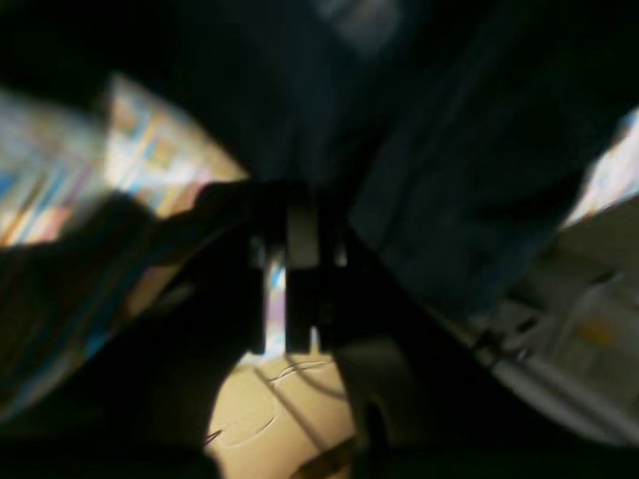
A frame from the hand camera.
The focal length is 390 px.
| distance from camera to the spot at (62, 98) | 0.08 m |
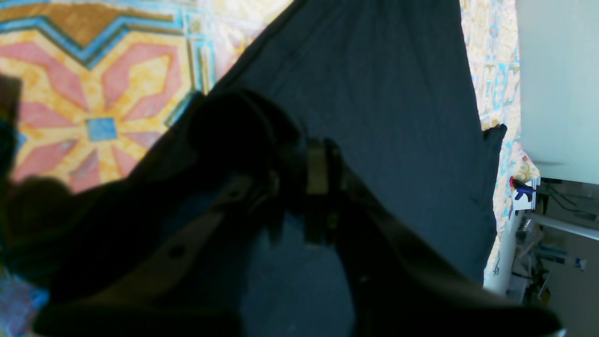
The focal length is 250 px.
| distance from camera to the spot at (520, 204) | 0.84 m |
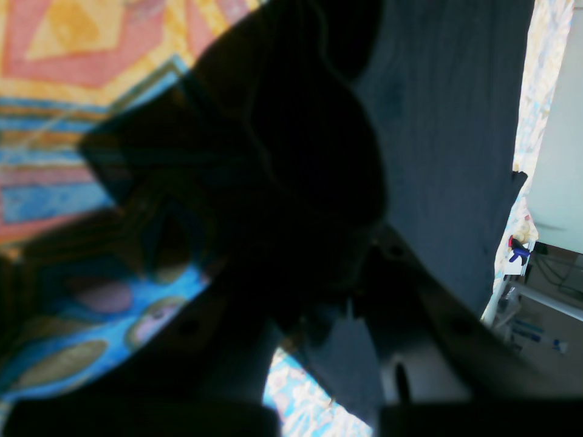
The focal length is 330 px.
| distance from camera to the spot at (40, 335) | 0.08 m |
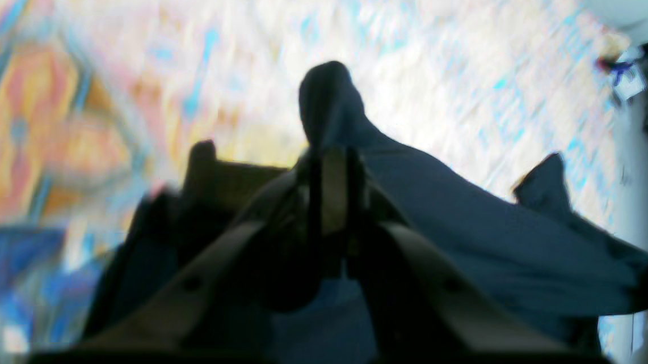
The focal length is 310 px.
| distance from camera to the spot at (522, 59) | 0.43 m |
